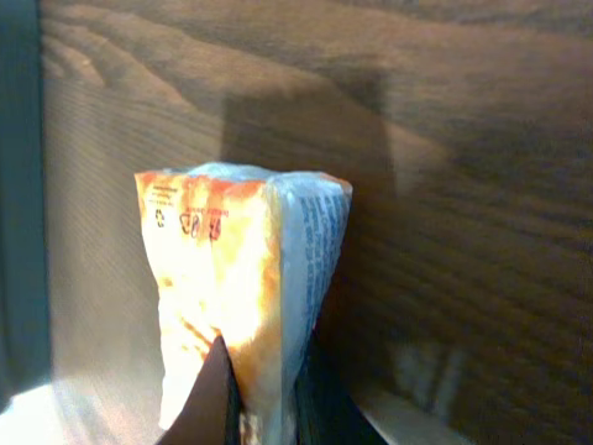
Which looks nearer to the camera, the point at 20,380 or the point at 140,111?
the point at 140,111

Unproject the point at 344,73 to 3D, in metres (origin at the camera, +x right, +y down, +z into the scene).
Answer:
(0.009, -0.030, 0.083)

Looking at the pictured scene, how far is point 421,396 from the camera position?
0.080 m

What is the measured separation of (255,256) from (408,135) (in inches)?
1.41

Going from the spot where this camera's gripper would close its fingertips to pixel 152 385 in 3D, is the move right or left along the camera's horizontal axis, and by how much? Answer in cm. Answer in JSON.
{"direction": "left", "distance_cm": 5.4}

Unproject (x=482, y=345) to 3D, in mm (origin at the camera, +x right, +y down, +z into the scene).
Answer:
(31, 21, 71)

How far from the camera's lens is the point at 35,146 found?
258 millimetres

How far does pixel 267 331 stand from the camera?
0.215ft

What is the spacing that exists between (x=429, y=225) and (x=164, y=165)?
9.9cm

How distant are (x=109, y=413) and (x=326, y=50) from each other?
0.230 m

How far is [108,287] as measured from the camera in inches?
7.78

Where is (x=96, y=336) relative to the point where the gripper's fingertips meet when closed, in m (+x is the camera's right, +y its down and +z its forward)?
(-0.106, 0.032, 0.127)

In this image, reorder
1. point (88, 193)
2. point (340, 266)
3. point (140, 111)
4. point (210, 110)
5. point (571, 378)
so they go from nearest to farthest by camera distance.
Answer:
point (571, 378)
point (340, 266)
point (210, 110)
point (140, 111)
point (88, 193)

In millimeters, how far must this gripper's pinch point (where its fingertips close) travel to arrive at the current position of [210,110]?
73

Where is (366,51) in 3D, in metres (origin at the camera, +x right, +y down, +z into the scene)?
(0.013, -0.033, 0.078)

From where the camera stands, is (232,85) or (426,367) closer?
(426,367)

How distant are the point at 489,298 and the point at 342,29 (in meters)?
0.057

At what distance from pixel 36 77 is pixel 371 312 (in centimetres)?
26.8

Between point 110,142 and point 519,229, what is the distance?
0.164 metres

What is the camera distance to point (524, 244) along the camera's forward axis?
0.064 m

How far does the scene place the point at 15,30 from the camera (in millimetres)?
226

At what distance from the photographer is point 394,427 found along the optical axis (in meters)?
0.085

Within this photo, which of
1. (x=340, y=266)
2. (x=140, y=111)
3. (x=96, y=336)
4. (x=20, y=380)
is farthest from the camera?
(x=20, y=380)

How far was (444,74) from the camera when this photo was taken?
0.069m

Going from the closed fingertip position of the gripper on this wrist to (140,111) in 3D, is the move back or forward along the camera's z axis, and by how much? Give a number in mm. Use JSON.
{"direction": "forward", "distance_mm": 53}

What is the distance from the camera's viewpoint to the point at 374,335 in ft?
0.281

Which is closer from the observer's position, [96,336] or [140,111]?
[140,111]
